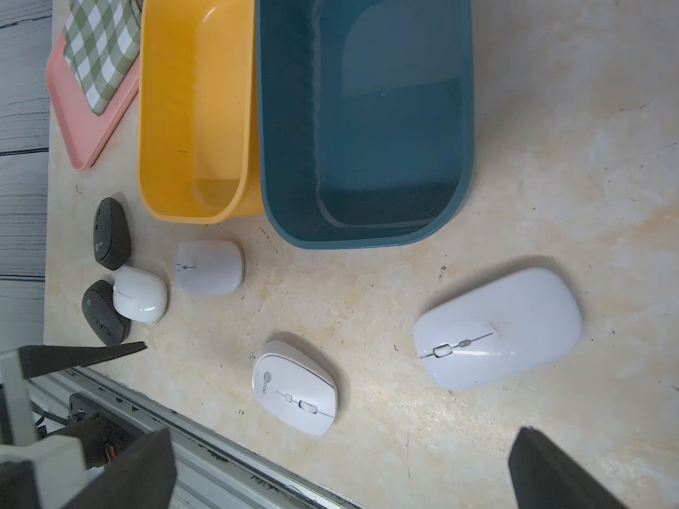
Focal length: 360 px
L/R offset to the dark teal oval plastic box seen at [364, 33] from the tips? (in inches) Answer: right by 0.5
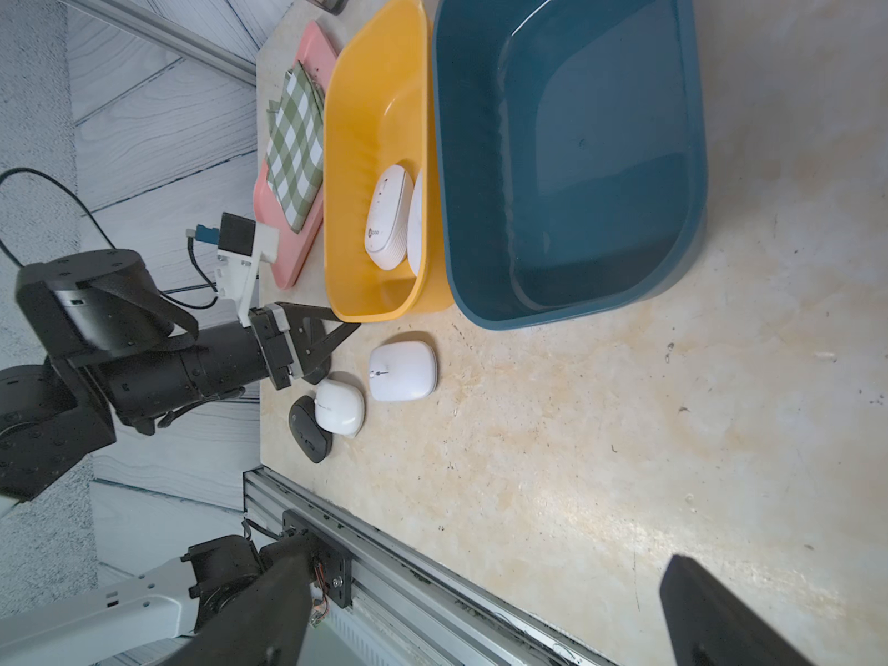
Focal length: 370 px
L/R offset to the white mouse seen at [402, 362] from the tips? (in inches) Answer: left by 3.6
